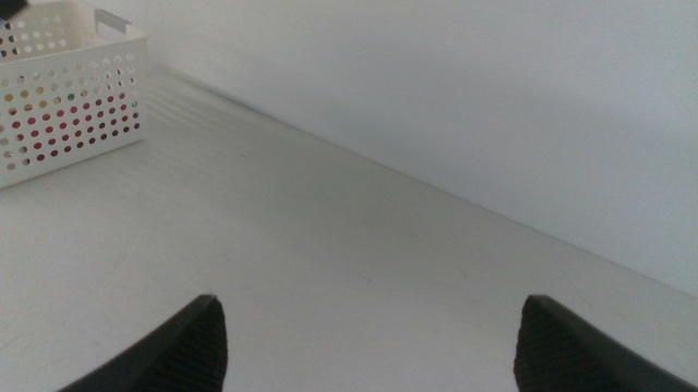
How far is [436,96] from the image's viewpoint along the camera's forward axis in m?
0.607

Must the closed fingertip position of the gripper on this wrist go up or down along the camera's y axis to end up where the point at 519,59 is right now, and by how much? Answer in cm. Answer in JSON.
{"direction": "up", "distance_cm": 18.2}

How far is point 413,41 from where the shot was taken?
0.590 meters

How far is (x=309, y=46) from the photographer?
26.59 inches

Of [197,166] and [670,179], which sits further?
[197,166]

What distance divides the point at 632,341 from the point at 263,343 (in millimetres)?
356

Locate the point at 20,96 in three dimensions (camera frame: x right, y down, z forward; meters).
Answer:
(-0.328, -0.104, 0.504)

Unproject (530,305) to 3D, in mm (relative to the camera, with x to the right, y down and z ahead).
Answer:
(42, 24, 111)

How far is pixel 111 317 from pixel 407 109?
41.5 cm

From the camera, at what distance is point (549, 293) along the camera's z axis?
1.728ft

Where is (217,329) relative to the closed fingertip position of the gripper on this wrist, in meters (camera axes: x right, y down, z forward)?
(-0.035, -0.002, -0.007)

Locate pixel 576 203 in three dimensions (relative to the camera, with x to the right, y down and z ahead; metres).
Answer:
(0.271, 0.005, 0.573)

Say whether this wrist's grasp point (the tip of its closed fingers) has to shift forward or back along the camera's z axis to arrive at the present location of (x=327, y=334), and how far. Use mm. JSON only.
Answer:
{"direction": "forward", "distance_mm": 324}

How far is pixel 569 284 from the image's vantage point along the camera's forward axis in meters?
0.543

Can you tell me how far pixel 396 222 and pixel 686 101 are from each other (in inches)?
12.41

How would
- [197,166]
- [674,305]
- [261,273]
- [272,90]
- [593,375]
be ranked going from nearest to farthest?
[593,375] < [261,273] < [674,305] < [197,166] < [272,90]

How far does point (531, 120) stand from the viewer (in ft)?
1.826

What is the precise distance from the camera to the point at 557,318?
0.331 ft

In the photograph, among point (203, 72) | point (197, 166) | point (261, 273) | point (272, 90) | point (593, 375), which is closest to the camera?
point (593, 375)

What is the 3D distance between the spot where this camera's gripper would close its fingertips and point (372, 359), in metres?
0.327

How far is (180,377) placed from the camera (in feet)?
0.302

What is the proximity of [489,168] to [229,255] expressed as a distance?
0.331 m

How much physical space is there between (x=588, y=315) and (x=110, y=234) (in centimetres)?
49.9

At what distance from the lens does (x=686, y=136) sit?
483 mm

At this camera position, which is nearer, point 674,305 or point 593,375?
point 593,375

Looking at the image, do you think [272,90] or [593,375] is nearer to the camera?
[593,375]

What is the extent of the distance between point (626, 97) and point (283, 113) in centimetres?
46.2
